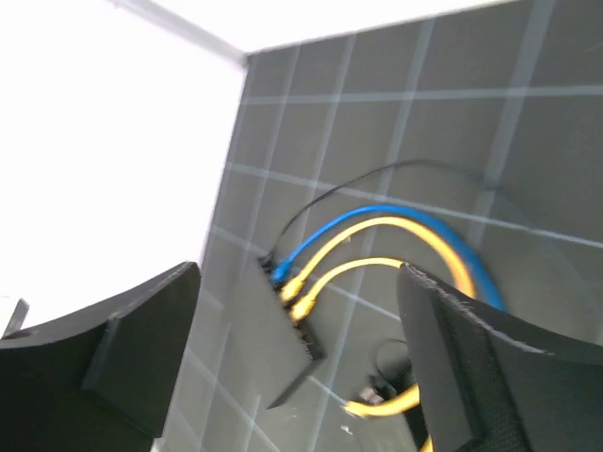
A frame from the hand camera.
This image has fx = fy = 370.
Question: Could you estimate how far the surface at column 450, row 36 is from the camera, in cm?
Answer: 35.3 cm.

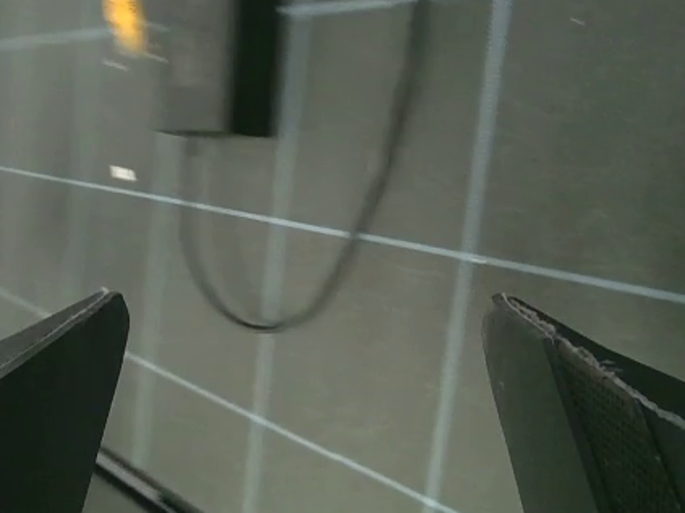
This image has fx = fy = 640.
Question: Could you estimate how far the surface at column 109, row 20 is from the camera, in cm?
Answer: 42.9 cm.

